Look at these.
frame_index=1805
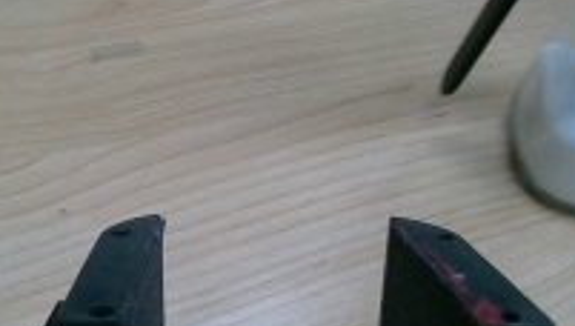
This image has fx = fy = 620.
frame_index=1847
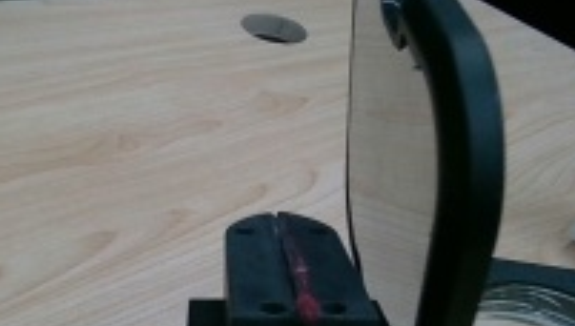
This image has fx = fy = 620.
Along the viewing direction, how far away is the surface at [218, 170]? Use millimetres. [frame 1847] 311
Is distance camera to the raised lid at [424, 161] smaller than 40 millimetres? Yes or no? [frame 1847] no
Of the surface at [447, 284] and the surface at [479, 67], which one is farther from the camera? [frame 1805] surface at [479, 67]
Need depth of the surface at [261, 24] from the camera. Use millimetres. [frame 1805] 285
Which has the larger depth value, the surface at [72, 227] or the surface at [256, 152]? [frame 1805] surface at [256, 152]
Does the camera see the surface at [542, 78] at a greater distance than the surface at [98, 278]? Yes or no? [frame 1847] yes
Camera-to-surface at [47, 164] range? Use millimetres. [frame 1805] 185
